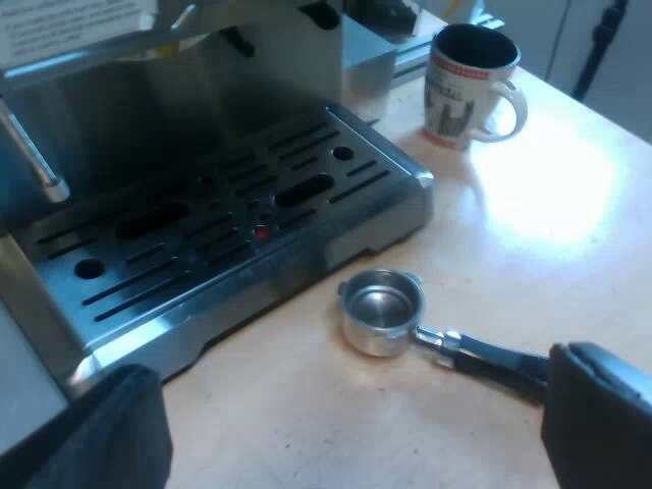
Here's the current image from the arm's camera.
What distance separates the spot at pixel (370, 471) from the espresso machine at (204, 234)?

Somewhere around 192 mm.

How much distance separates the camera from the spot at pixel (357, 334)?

About 427 mm from the camera.

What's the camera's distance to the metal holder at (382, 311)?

Estimated at 456 mm.

